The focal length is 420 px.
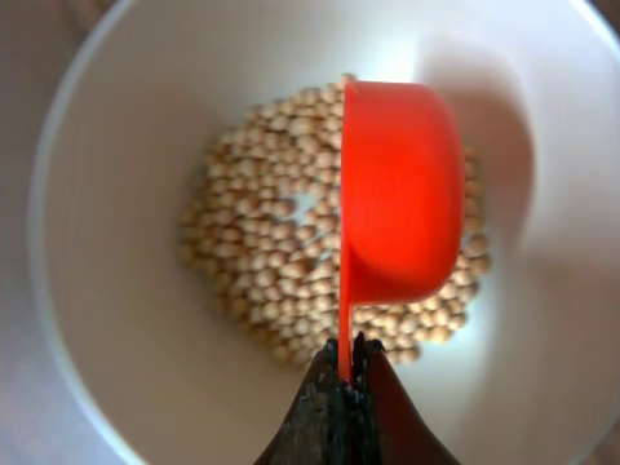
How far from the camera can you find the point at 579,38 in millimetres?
92

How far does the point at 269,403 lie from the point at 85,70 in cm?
12.3

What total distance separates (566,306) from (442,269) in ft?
0.158

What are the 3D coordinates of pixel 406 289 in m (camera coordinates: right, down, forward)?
(0.023, 0.014, 0.098)

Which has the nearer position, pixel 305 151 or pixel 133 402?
pixel 133 402

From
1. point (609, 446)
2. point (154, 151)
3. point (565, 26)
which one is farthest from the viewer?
point (609, 446)

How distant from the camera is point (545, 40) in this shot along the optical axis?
0.325 ft

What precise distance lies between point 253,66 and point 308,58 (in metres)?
0.019

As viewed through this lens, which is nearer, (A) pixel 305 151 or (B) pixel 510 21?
(B) pixel 510 21

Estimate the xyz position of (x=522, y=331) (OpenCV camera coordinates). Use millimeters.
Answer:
(69, 32, 131)

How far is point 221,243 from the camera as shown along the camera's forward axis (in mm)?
168

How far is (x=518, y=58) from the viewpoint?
10.9 cm

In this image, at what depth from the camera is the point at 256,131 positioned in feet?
0.538

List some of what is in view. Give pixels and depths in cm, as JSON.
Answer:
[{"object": "bowl", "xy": [97, 155], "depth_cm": 13.2}, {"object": "beans", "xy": [252, 246], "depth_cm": 16.8}, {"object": "scoop", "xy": [399, 194], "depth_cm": 9.4}]

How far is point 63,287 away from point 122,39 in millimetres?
73

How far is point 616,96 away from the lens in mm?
91

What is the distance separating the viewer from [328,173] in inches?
6.42

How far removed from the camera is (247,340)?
0.170 m
